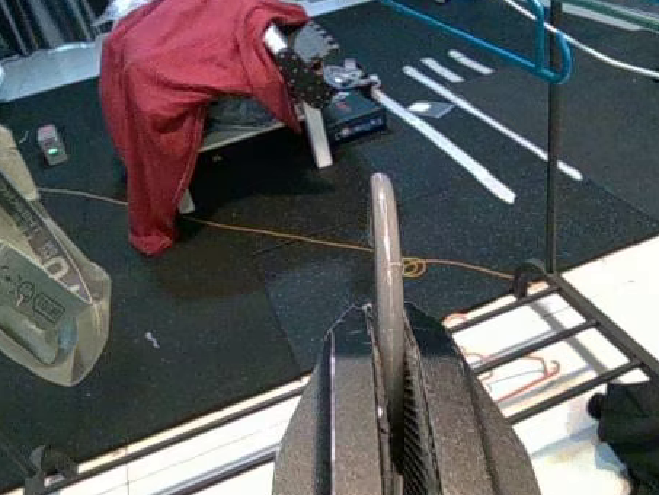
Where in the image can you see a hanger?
(386, 262)

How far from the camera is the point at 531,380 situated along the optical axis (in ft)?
3.376

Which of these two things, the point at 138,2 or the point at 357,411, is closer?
the point at 357,411

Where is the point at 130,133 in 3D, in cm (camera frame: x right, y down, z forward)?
(-47.2, -27.1, 138.6)

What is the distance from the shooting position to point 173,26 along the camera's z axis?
1441 millimetres

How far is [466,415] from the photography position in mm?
76

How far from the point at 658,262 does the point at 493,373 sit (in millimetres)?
442

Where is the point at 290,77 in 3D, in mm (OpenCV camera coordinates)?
(-88, -387, 1326)

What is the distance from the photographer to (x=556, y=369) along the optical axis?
3.405 ft

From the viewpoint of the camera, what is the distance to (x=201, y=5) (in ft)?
4.932

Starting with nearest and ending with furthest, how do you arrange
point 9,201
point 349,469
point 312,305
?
point 349,469
point 9,201
point 312,305

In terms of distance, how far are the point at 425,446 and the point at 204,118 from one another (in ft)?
4.473

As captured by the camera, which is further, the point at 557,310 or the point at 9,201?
the point at 557,310

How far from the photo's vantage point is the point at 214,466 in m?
1.004

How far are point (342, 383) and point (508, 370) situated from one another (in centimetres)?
104.9

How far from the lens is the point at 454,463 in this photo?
0.070 m

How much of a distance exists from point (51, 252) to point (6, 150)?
92mm

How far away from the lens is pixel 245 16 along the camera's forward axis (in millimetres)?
1393
